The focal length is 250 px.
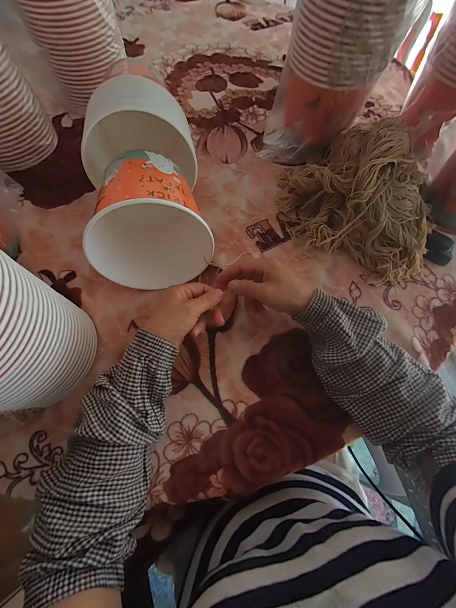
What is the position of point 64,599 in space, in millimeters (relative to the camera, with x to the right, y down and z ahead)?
(-138, 251, 209)

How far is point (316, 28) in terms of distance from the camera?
356 mm

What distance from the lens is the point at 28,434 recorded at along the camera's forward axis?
1.058 feet

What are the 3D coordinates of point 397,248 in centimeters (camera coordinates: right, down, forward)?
(27.2, -8.9, 39.7)

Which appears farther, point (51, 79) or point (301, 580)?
point (51, 79)

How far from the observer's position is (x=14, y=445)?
32.0cm

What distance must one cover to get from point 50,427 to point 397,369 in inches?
17.55

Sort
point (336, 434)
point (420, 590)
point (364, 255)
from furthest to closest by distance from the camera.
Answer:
1. point (364, 255)
2. point (336, 434)
3. point (420, 590)

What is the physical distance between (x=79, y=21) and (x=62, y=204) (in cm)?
31.8

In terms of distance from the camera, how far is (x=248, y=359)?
368mm

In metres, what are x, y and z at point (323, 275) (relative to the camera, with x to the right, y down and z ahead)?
(0.163, -0.047, 0.422)

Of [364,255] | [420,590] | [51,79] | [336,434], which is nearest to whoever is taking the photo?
[420,590]

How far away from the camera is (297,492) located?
1.117ft

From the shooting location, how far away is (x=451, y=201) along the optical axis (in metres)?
0.436

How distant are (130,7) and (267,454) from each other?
1.244 meters

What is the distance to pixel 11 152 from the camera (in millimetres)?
474

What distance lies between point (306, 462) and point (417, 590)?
0.135 meters

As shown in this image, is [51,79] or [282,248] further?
[51,79]

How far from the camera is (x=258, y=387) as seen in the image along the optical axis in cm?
35.0

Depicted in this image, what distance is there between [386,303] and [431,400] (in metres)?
0.168

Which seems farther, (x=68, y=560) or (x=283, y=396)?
(x=283, y=396)

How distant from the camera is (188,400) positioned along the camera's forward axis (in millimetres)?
343

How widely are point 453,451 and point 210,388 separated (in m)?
0.282
